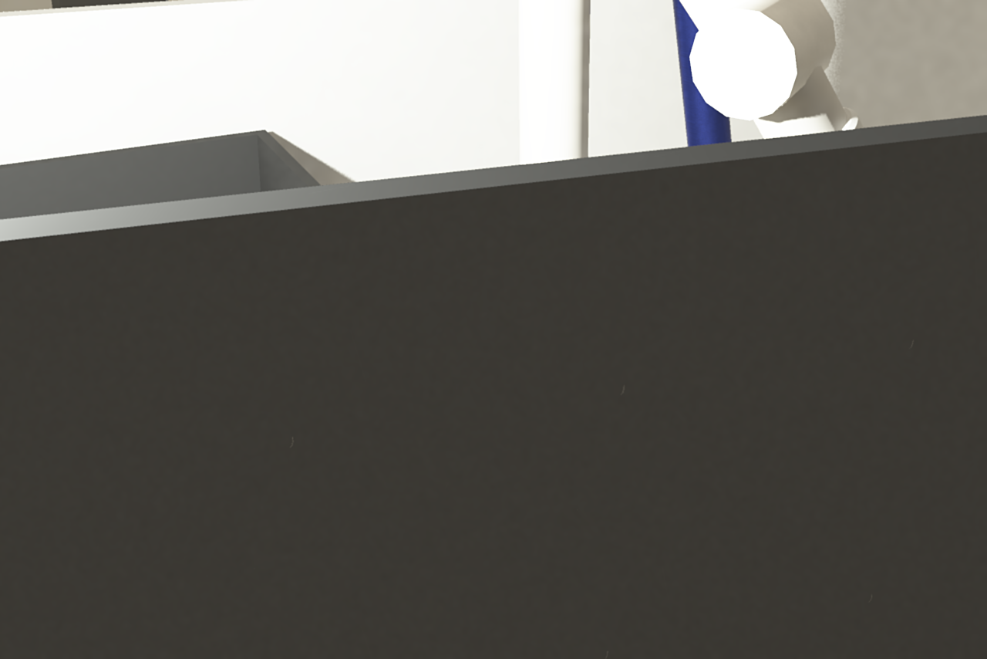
viewer distance to point column 563, row 63: 112.7 cm
distance from camera to point column 480, row 188: 55.1 cm
point column 59, row 180 range from camera: 148.8 cm
point column 672, row 90 or point column 372, row 285 farther away: point column 672, row 90
farther from lens, point column 213, row 163 or point column 819, row 95: point column 213, row 163
point column 672, row 90 ↔ point column 480, row 188 distance: 124.0 cm
